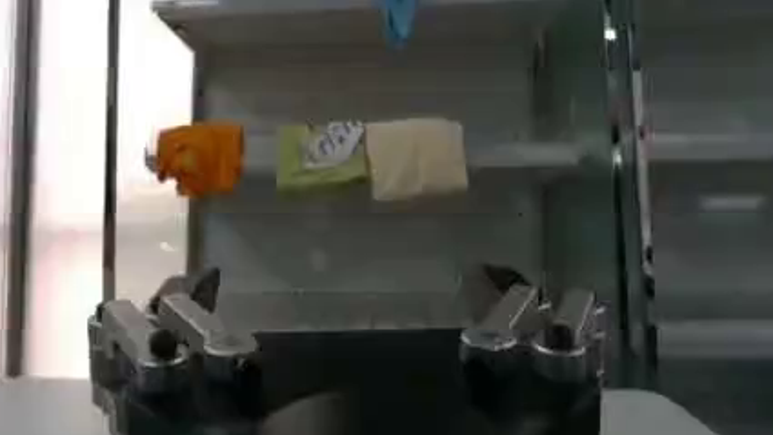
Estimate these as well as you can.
1. need width of the cloth at x=415, y=146
A rough figure will do. Reply in plain English.
Around 0.2 m, I'd say.
2. Give me the range from the camera to the cloth at x=415, y=146. A rough figure will do. Reply in plain English.
1.2 m from the camera.
3. would the fabric at x=322, y=150 be more than 0.09 m across
Answer yes or no.
Yes.
